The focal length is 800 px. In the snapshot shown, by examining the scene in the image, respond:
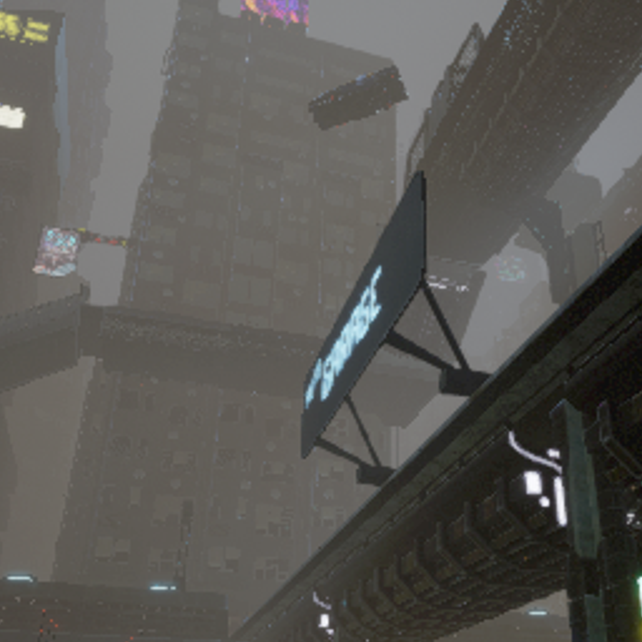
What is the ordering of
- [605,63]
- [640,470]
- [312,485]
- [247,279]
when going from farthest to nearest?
1. [247,279]
2. [312,485]
3. [605,63]
4. [640,470]

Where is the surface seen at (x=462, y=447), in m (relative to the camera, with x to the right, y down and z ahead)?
(2.59, 2.30, 14.15)

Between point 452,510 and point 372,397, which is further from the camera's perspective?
point 372,397

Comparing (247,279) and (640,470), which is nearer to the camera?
(640,470)

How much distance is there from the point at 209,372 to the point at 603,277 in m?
35.8

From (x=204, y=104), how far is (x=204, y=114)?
159 cm

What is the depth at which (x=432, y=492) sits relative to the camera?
15.3 meters

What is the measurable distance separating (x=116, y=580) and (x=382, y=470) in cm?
3194

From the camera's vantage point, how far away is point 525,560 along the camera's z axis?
43.8 feet

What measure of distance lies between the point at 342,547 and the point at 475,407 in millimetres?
9243

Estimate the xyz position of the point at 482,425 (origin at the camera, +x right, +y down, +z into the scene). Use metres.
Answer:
(2.76, 1.77, 13.24)

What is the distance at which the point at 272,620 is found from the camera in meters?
30.2

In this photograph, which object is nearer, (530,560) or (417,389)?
(530,560)

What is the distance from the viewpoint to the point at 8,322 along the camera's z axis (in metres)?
39.8

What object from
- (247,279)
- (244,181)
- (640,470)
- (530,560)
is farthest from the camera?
(244,181)

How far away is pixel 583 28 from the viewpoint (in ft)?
84.0

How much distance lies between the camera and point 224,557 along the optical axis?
148 feet

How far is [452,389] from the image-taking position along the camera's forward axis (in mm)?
12364

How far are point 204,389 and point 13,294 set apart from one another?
54.4 ft

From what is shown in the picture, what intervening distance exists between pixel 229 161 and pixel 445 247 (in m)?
27.6

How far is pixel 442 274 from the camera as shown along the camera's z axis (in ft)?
132

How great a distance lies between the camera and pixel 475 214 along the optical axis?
117 feet

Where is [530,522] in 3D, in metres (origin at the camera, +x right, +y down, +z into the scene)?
(3.35, 3.21, 12.28)
